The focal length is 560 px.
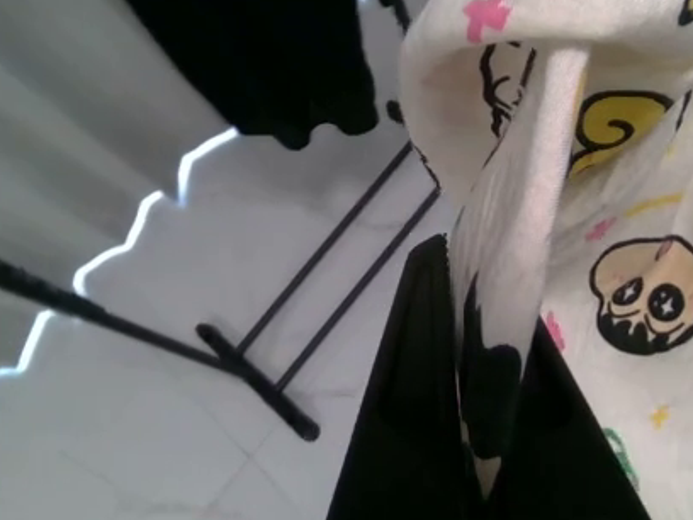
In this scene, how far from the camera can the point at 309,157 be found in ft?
4.863

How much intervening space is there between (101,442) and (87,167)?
648 millimetres

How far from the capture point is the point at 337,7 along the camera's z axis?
76.6 cm

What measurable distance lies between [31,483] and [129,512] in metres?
0.280

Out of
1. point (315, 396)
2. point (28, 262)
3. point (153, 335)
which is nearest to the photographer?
point (153, 335)

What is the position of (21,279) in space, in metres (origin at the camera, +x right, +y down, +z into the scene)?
(-0.412, 0.026, 0.742)

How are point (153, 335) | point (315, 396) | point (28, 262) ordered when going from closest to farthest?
point (153, 335) → point (315, 396) → point (28, 262)

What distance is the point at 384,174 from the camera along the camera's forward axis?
1.389 m

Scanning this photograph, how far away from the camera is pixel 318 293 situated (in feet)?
4.306

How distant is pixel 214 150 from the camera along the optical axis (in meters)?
1.577

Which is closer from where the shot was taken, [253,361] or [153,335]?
[153,335]

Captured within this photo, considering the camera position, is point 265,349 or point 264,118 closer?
point 264,118

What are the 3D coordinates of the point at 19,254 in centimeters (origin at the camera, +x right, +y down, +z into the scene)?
(-75.7, -1.3, 135.9)

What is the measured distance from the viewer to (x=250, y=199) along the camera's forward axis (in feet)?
4.864

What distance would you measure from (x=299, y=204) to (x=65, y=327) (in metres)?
0.685

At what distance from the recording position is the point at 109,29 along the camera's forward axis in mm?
1246

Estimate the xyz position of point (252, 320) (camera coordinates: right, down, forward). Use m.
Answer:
(-0.221, 0.146, 1.342)

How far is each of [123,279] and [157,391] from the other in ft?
1.078

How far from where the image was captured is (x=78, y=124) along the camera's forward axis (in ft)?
4.256

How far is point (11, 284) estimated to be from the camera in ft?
2.387

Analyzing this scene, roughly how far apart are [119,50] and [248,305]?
0.640 metres

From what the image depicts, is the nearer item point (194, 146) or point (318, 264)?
point (318, 264)

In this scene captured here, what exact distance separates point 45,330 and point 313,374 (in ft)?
2.499
